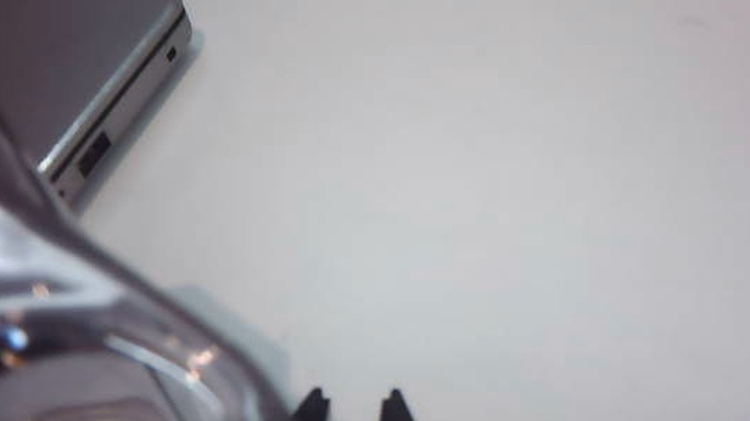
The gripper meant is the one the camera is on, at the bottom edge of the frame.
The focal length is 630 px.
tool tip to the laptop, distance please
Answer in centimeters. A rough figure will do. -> 15 centimeters
